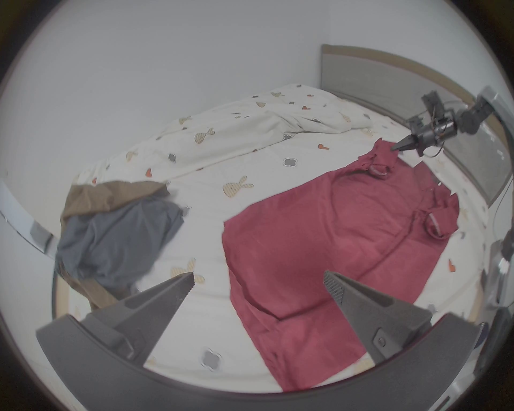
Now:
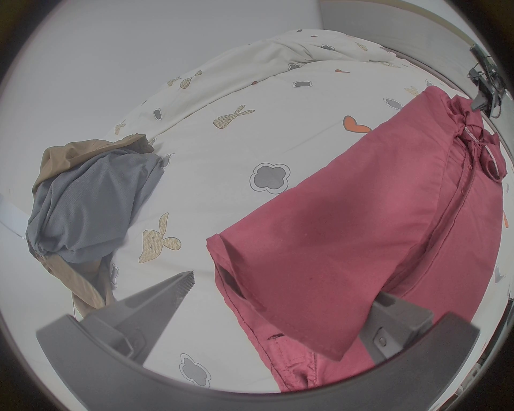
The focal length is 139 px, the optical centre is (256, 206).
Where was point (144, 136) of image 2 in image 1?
[165, 185]
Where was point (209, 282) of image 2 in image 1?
[226, 302]
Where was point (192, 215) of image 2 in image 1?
[212, 262]
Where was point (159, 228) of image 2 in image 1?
[187, 267]
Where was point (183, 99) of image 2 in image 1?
[196, 152]
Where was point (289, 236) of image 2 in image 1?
[269, 281]
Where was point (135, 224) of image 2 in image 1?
[161, 260]
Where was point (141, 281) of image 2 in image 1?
hidden
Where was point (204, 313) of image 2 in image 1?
[221, 320]
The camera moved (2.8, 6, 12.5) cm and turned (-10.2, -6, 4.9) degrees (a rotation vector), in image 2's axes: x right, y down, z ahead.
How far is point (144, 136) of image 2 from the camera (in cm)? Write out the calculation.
Same point in image 1: (165, 185)
Lens distortion: too large to triangulate
Estimated depth ≈ 25.3 cm
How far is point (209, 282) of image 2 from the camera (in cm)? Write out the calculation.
Same point in image 1: (226, 302)
Lens distortion: too large to triangulate
Estimated depth ≈ 12.3 cm
